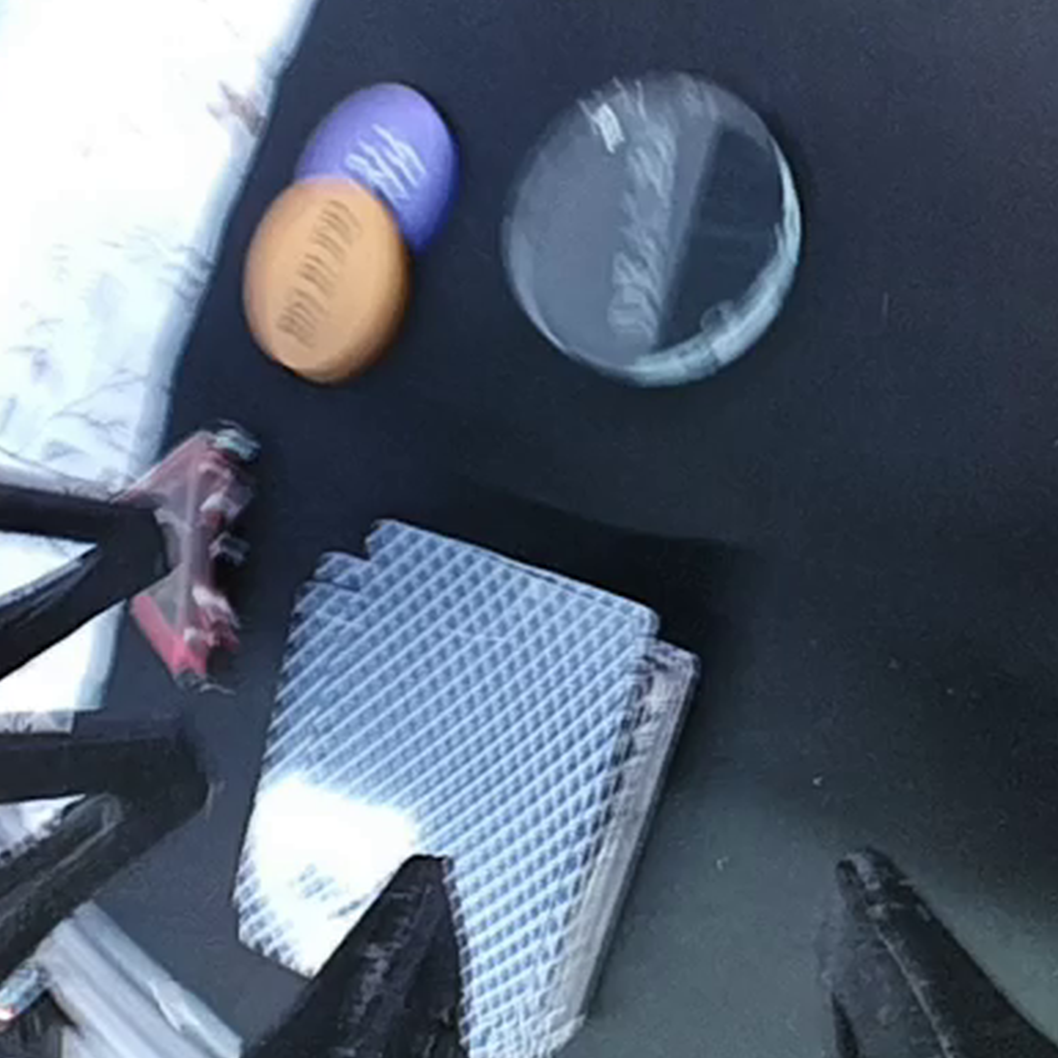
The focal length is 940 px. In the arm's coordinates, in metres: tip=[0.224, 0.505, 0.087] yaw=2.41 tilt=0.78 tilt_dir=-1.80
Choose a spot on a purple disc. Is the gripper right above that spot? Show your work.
Purple disc: pixel (383, 138)
Spot straight below the gripper: (811, 788)
Error right in the image ≈ -0.096 m
Error up in the image ≈ 0.148 m
Image right, in the arm's axes = (cos(yaw), sin(yaw)) = (cos(2.41), sin(2.41)) = (-0.744, 0.668)
Image up, in the arm's axes = (-sin(yaw), cos(yaw)) = (-0.668, -0.744)
Move = error right × image right + error up × image up = -0.096 × (-0.744, 0.668) + 0.148 × (-0.668, -0.744) = (-0.027, -0.174) m
New position = tip + move = (0.224, 0.505) + (-0.027, -0.174) = (0.197, 0.331) m
Distance to move = √((-0.027)² + (-0.174)²) = 0.176 m
Lined up (within 0.02 m)? 0.176 ≥ 0.02, so no
